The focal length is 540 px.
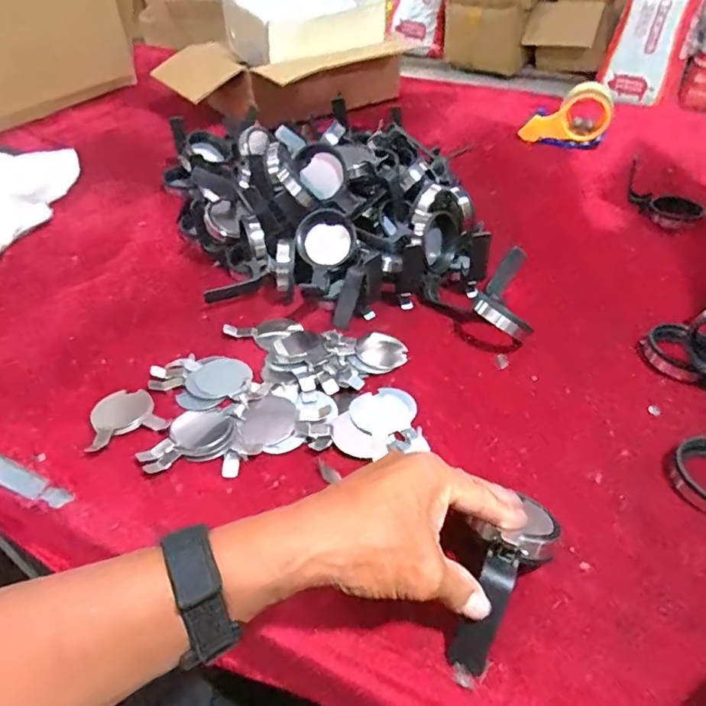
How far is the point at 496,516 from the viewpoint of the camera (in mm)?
358

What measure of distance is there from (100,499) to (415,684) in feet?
0.969

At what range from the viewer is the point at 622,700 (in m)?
0.336

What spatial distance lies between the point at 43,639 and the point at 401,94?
1.269 m

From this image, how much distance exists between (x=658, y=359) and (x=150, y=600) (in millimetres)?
535

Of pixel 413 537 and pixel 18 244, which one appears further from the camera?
pixel 18 244

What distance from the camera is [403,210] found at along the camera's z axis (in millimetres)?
720

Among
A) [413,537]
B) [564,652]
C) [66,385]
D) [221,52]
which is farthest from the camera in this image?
[221,52]

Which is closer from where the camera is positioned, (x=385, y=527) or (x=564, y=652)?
(x=385, y=527)

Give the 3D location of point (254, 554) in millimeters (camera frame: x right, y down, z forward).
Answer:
(-52, 107, 285)

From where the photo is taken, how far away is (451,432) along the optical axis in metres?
0.503

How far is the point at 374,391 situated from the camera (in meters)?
0.545

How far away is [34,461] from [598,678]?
0.487 metres

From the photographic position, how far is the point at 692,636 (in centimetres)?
36.4

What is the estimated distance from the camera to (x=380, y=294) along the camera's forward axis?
64.8cm

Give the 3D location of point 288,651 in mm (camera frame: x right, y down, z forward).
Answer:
(-43, 200, 359)

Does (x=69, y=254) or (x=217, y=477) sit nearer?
(x=217, y=477)

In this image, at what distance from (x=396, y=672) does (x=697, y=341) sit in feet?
1.462

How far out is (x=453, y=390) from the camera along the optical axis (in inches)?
21.51

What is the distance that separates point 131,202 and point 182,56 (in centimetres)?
54.0

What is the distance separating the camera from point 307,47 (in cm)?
113.2

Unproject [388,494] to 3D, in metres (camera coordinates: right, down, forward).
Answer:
(0.021, 0.083, 0.313)

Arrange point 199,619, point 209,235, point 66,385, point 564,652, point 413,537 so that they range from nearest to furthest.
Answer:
point 199,619 < point 413,537 < point 564,652 < point 66,385 < point 209,235
